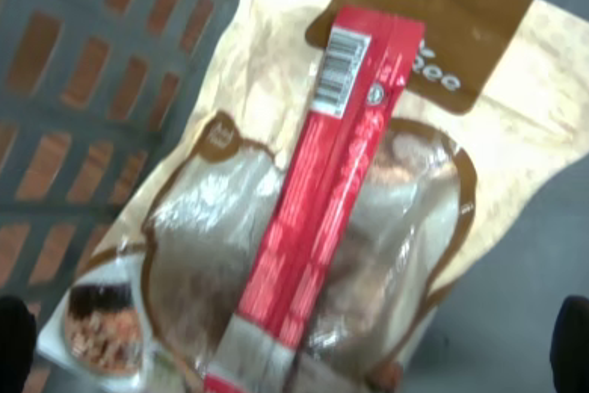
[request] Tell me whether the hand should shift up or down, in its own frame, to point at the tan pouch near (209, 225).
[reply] down
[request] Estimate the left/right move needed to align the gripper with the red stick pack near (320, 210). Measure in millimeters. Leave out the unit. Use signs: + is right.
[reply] 14
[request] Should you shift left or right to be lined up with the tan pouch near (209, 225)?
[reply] left
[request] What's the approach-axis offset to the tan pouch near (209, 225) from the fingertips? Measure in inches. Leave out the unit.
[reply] 4.0
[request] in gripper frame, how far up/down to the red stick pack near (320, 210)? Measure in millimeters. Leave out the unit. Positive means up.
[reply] -27
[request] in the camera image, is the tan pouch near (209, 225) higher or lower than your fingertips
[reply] higher
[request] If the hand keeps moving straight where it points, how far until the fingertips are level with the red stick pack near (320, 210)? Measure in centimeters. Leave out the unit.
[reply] 8.2
